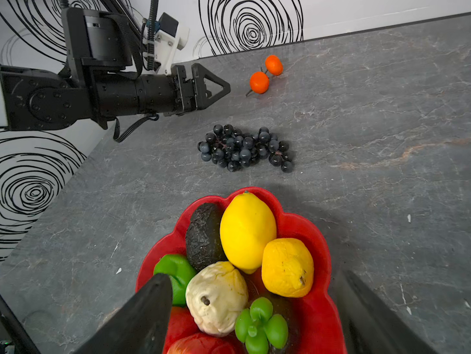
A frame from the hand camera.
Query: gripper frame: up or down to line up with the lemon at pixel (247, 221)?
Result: Down.
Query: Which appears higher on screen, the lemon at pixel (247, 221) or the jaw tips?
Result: The lemon at pixel (247, 221).
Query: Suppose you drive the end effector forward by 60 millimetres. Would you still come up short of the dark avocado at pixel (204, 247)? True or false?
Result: True.
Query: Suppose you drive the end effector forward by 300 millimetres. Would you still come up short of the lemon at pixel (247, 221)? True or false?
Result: False.
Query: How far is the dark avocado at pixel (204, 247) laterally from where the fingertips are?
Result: Left 6.2 centimetres.
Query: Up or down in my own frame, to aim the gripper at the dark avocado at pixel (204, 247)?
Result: Down.
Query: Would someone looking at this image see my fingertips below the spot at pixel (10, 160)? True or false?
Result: True.
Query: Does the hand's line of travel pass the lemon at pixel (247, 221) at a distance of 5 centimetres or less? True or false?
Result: False.
